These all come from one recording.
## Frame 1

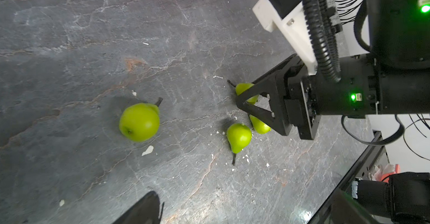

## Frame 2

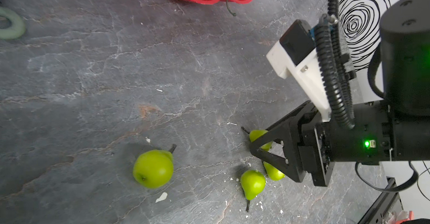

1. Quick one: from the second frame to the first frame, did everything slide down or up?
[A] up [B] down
A
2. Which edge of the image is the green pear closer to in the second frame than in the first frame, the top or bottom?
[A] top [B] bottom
B
